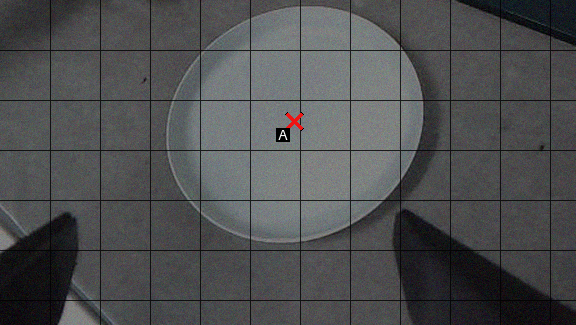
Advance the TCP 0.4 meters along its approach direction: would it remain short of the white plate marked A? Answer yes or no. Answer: No.
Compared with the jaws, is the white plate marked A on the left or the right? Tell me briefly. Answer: The white plate marked A is positioned to the gripper's right.
